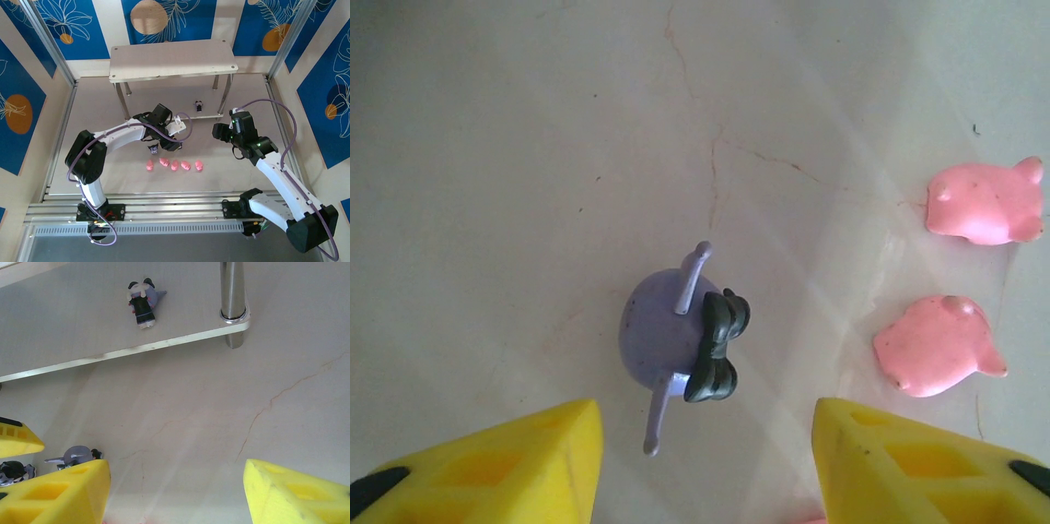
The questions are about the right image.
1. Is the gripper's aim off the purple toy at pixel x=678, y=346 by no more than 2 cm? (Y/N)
Y.
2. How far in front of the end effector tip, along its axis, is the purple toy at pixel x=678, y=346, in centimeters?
That'd be 2.6 cm.
